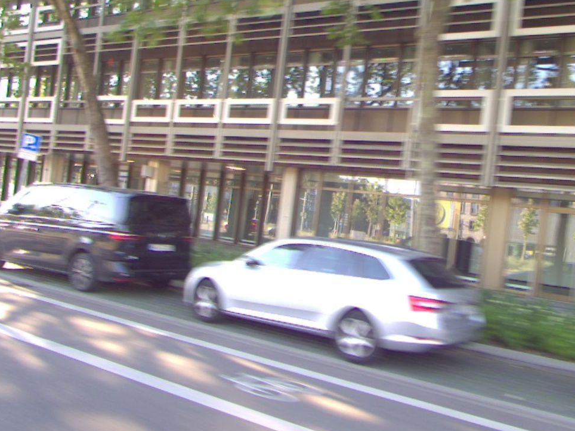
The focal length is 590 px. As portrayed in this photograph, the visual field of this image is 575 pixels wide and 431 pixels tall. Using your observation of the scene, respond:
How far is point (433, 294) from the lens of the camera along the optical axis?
22.7 feet

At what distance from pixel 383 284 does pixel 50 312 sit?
489cm

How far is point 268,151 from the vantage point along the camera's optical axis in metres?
20.0

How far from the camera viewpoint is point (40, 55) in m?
30.6

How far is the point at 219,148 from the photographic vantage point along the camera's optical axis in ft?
70.0

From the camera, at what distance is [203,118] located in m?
23.4

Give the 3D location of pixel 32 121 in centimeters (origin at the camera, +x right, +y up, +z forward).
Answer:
(-1142, 405, 2860)

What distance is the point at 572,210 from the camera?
14.9 metres

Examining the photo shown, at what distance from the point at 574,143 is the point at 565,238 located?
9449mm

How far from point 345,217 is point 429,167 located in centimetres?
1263

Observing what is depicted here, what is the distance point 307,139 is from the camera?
19.0 meters

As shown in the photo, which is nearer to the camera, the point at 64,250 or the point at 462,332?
the point at 462,332

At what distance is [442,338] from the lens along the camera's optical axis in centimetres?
686

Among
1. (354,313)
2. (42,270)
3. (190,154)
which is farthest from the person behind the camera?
(190,154)

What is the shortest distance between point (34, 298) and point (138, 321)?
2260 mm

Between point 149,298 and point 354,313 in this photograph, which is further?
point 149,298

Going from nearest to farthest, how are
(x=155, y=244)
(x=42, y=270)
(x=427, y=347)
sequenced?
(x=427, y=347) → (x=155, y=244) → (x=42, y=270)

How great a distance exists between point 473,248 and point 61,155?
2013 cm

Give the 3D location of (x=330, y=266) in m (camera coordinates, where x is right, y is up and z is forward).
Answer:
(0.59, -0.66, 7.87)

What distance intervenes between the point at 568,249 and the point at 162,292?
55.5ft

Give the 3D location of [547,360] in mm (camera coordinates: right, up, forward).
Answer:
(3777, -2027, 8100)

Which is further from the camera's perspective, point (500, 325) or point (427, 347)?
point (500, 325)

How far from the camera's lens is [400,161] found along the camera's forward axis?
16.9 metres
